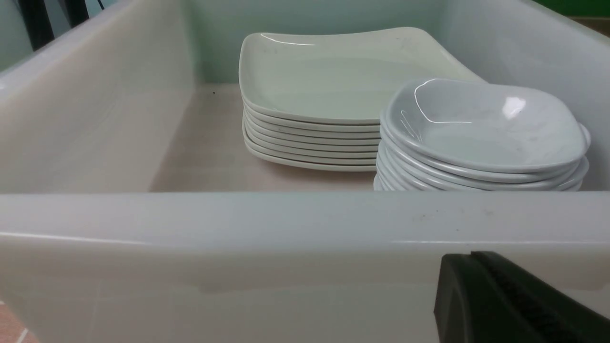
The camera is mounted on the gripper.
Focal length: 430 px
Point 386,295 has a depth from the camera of 144 mm.
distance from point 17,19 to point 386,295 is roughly 1063 mm
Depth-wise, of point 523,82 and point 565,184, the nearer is point 565,184.
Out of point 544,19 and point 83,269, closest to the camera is point 83,269.
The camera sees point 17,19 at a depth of 909 mm.
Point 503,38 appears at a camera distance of 438 mm.
